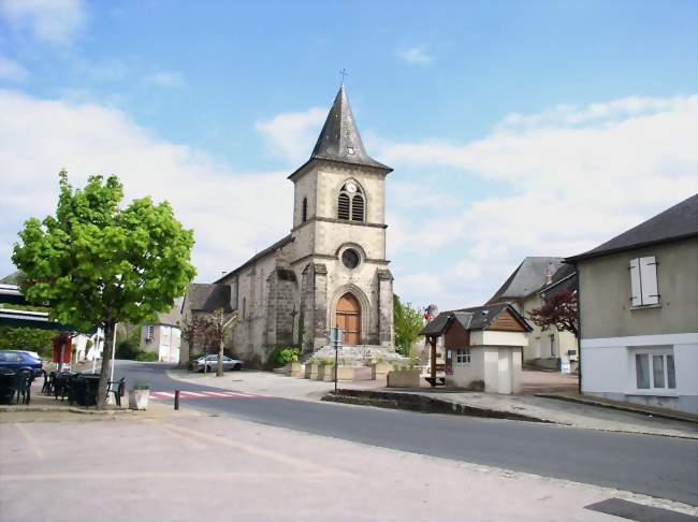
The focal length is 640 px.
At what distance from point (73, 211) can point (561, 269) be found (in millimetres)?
35626

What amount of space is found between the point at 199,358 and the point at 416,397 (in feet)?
97.1

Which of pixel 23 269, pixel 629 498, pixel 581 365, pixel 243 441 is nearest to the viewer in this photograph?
pixel 629 498

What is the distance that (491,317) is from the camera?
19.6 metres

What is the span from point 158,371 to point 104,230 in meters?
30.4

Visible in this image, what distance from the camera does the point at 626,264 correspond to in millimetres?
17578

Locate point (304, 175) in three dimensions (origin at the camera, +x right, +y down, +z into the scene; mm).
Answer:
(-2896, -5547, 41875)

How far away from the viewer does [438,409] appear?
1714 centimetres

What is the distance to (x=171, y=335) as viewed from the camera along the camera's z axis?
250 feet

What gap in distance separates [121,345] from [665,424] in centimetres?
6424

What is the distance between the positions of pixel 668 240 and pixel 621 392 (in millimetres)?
4236

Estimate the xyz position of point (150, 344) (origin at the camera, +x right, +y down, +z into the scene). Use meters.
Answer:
(-22.40, 9.41, 72.88)

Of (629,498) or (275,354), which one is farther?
(275,354)

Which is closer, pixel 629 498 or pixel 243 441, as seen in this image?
pixel 629 498

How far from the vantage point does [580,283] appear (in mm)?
19188

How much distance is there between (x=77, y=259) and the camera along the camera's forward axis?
14438mm

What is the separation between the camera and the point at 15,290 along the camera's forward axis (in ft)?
52.7

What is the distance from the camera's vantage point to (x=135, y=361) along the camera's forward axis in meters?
64.6

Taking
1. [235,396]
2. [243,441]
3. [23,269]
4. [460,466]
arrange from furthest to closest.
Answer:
[235,396]
[23,269]
[243,441]
[460,466]

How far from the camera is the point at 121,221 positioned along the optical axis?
15242 millimetres

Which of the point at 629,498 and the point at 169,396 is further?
the point at 169,396

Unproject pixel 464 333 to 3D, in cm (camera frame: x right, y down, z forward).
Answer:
(361, 227, 2016)

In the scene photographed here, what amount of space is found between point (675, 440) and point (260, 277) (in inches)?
1384
